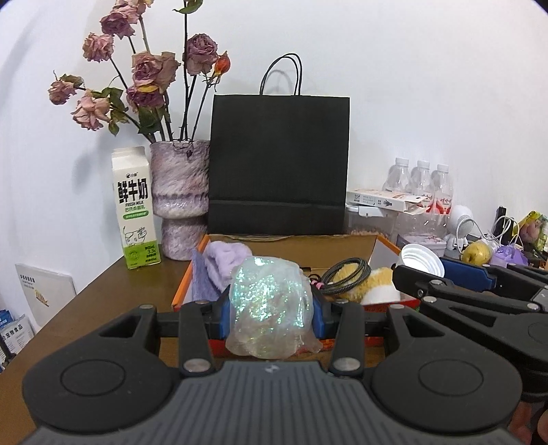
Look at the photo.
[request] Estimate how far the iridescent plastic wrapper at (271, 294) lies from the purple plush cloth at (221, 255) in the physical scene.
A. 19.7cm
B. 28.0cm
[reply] A
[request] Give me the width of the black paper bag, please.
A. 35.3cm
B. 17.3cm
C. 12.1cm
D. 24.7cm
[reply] D
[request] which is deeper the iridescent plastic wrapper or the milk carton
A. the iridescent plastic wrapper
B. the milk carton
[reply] B
